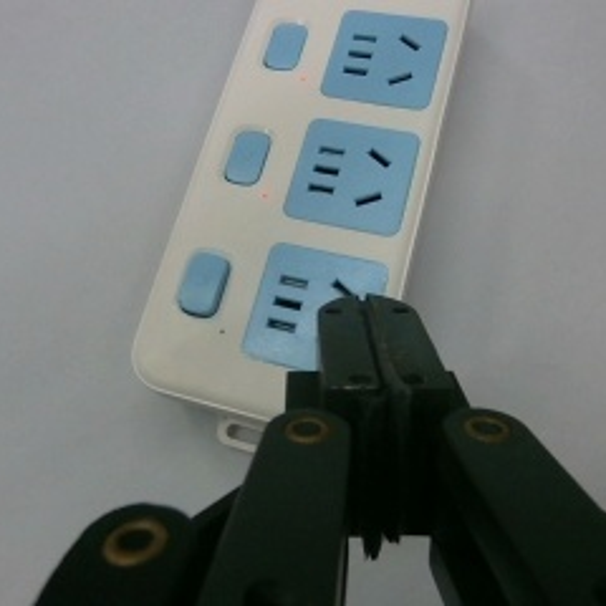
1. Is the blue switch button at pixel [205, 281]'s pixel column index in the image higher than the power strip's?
No
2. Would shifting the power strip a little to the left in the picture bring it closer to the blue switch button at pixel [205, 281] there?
Yes
